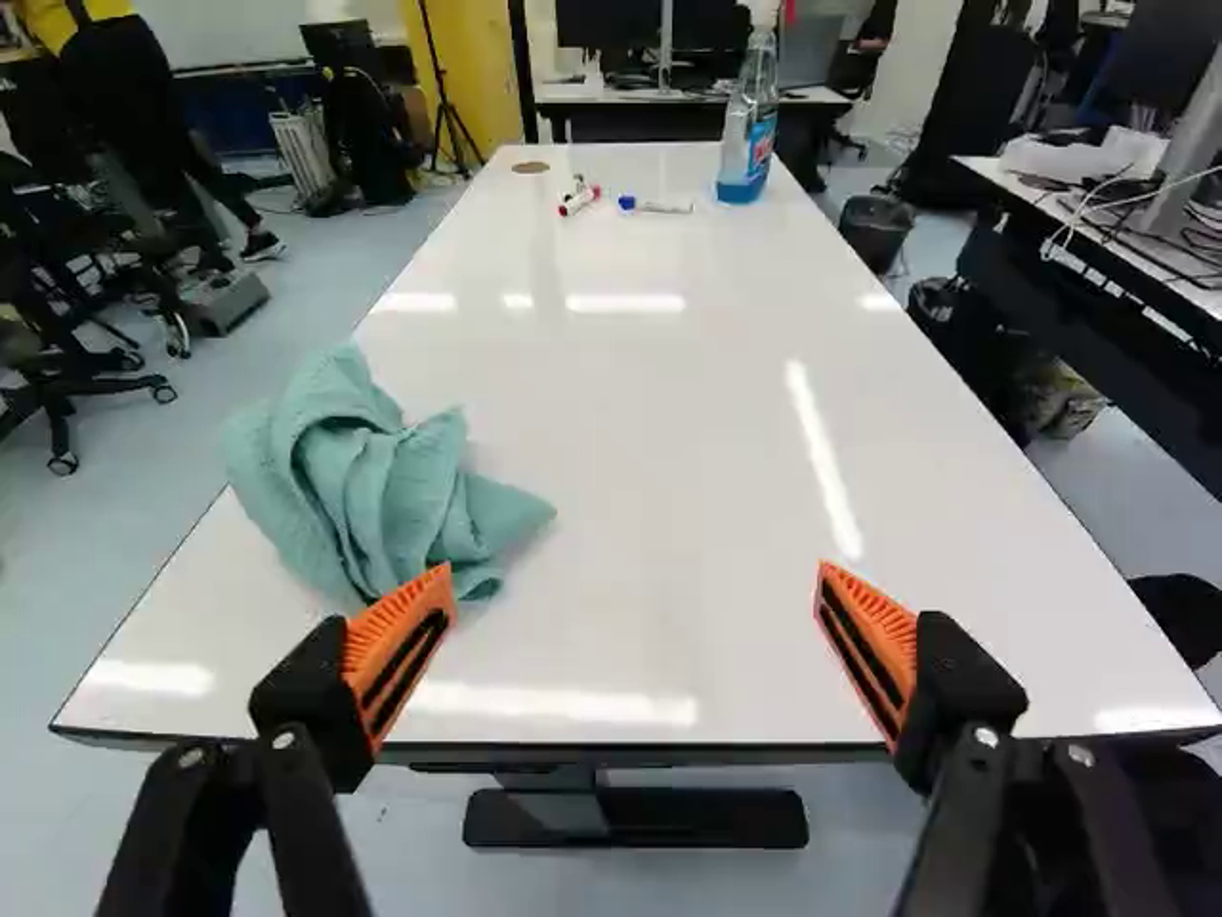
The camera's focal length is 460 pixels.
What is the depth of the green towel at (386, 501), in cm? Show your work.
Physical size ~ 15.3 cm
Edges: (285, 394), (479, 600)
Apparent size = sqrt((479 - 285)**2 + (600 - 394)**2) = 283 px
Distance from the camera = focal length * physical size / apparent size = 460 * 15.3 / 283 = 24.9 cm
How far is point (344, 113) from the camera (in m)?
2.723
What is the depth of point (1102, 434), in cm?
152.0
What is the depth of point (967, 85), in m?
2.462
